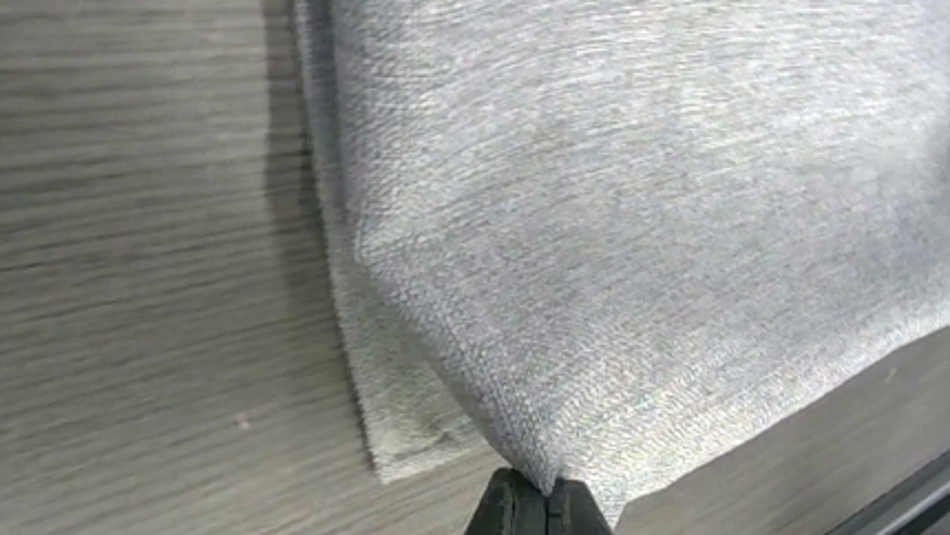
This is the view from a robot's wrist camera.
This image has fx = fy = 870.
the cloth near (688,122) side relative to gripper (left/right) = right
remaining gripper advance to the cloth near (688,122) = 3.0 inches
